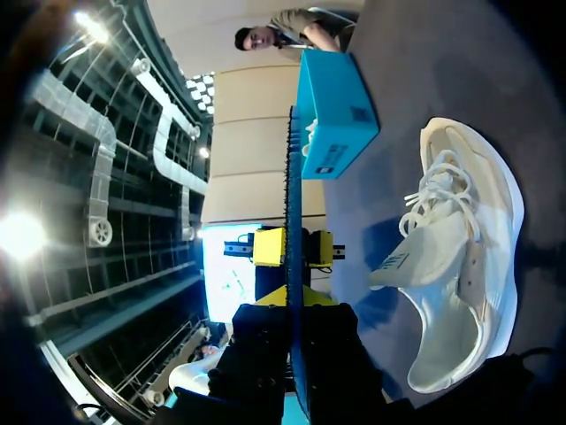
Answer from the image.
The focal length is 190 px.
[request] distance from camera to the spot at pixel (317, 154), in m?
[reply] 0.474
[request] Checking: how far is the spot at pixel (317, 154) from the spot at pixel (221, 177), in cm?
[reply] 197.7
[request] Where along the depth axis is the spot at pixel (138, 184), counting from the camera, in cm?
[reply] 399.2
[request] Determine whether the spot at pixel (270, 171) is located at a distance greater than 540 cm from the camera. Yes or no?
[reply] no
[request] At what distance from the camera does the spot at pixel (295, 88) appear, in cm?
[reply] 214.1
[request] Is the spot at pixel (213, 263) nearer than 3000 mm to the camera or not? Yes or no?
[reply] yes
